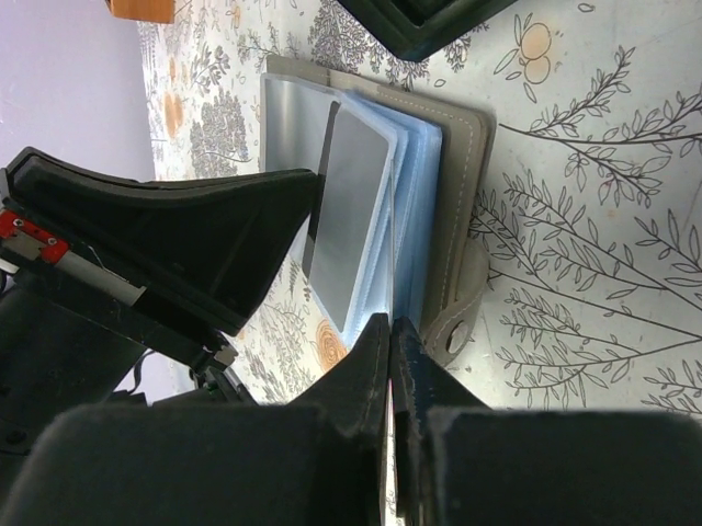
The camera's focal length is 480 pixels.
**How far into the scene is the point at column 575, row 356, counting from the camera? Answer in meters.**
0.134m.

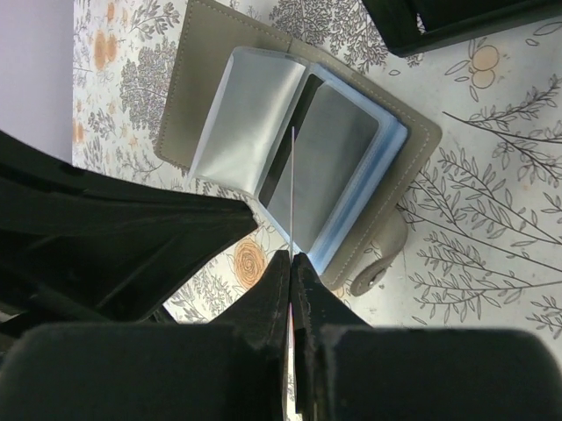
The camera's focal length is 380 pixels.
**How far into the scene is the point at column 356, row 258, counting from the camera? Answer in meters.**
0.198m.

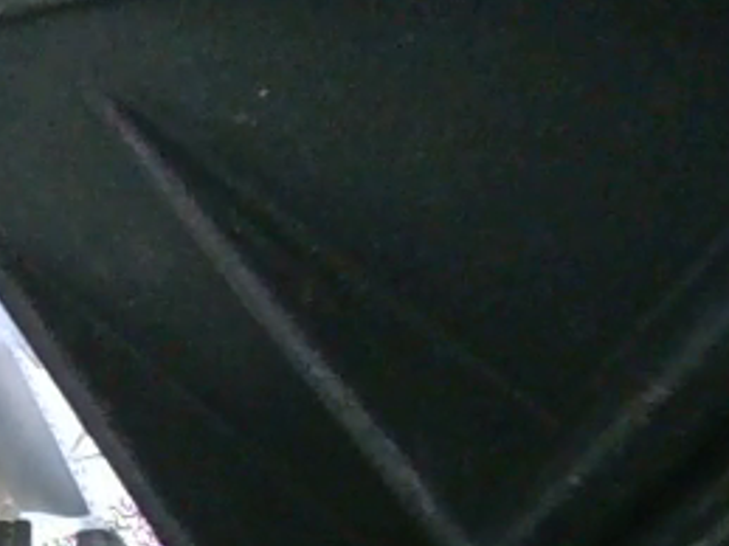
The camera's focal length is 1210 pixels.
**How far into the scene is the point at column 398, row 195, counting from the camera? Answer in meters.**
0.083m.

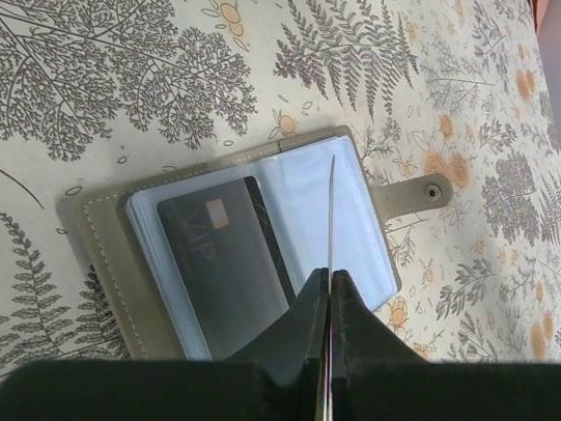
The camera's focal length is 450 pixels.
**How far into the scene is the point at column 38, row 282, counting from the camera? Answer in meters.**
0.151m.

